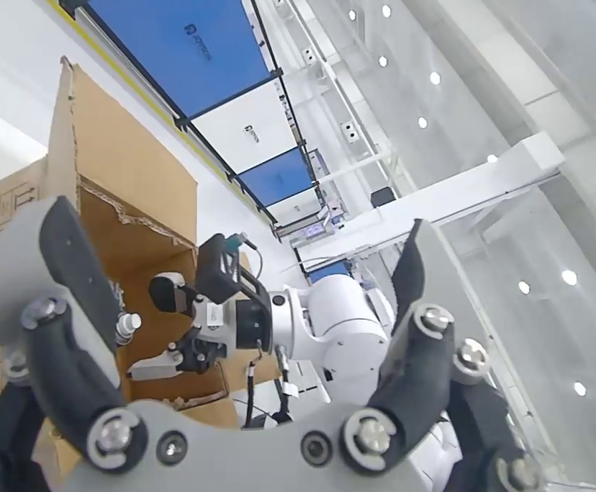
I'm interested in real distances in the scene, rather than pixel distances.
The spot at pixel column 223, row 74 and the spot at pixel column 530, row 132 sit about 6.86 meters from each other.
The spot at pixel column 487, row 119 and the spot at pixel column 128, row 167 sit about 9.09 meters from each other.
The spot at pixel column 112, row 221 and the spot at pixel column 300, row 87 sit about 9.38 meters from each other.
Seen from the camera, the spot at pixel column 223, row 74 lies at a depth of 2.80 meters.
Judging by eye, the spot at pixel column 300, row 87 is 8.81 meters from the camera.
